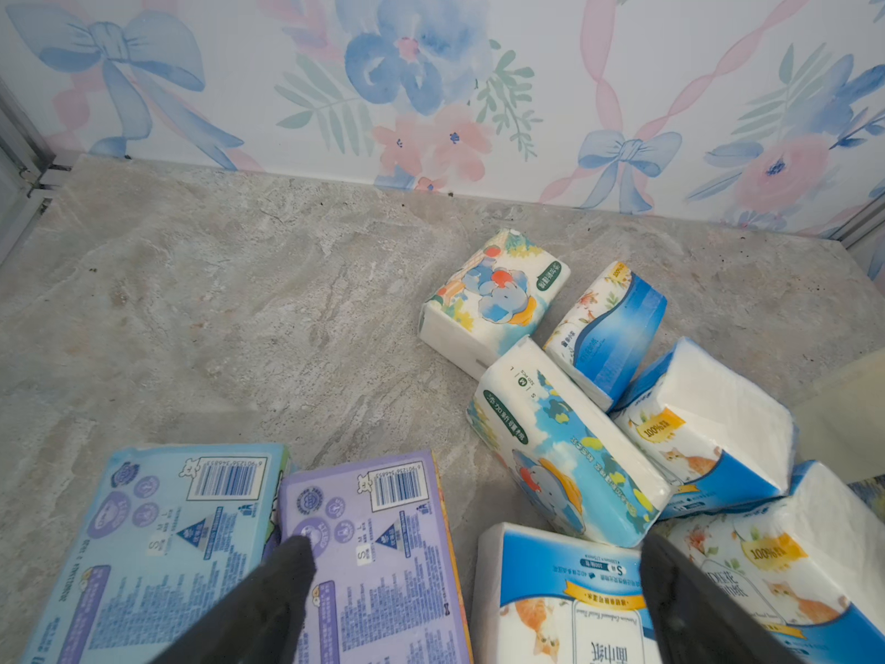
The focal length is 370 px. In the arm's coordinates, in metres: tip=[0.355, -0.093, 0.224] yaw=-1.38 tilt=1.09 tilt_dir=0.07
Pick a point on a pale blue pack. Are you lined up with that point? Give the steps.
Pale blue pack: at (166, 535)
Going straight down, the gripper lands at: (421, 584)
Error right in the picture: about -0.140 m
Error up in the picture: about 0.020 m
Picture right, in the arm's axes = (cos(yaw), sin(yaw)) = (cos(-1.38), sin(-1.38)) = (0.190, -0.982)
Picture up, in the arm's axes = (-sin(yaw), cos(yaw)) = (0.982, 0.190)
Move = error right * picture right + error up * picture up = -0.140 * (0.190, -0.982) + 0.020 * (0.982, 0.190) = (-0.007, 0.141) m
Goal = tip + move = (0.355, -0.093) + (-0.007, 0.141) = (0.348, 0.048) m
Length of the move = sqrt((-0.007)^2 + 0.141^2) = 0.141 m
Lined up (within 0.02 m)? 0.141 >= 0.02, so no
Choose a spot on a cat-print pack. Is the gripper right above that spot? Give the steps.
Cat-print pack: at (564, 598)
Going straight down, the gripper lands at: (421, 584)
Error right in the picture: about 0.083 m
Error up in the picture: about -0.006 m
Picture right, in the arm's axes = (cos(yaw), sin(yaw)) = (cos(-1.38), sin(-1.38)) = (0.190, -0.982)
Picture up, in the arm's axes = (-sin(yaw), cos(yaw)) = (0.982, 0.190)
Move = error right * picture right + error up * picture up = 0.083 * (0.190, -0.982) + (-0.006) * (0.982, 0.190) = (0.010, -0.083) m
Goal = tip + move = (0.355, -0.093) + (0.010, -0.083) = (0.365, -0.176) m
Length of the move = sqrt(0.010^2 + (-0.083)^2) = 0.084 m
Lined up (within 0.02 m)? 0.084 >= 0.02, so no
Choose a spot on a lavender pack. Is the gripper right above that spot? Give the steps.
Lavender pack: at (373, 546)
Going straight down, the gripper lands at: (421, 584)
Error right in the picture: about -0.030 m
Error up in the picture: about 0.018 m
Picture right, in the arm's axes = (cos(yaw), sin(yaw)) = (cos(-1.38), sin(-1.38)) = (0.190, -0.982)
Picture up, in the arm's axes = (-sin(yaw), cos(yaw)) = (0.982, 0.190)
Move = error right * picture right + error up * picture up = -0.030 * (0.190, -0.982) + 0.018 * (0.982, 0.190) = (0.012, 0.033) m
Goal = tip + move = (0.355, -0.093) + (0.012, 0.033) = (0.367, -0.060) m
Length of the move = sqrt(0.012^2 + 0.033^2) = 0.035 m
Lined up (within 0.02 m)? 0.035 >= 0.02, so no
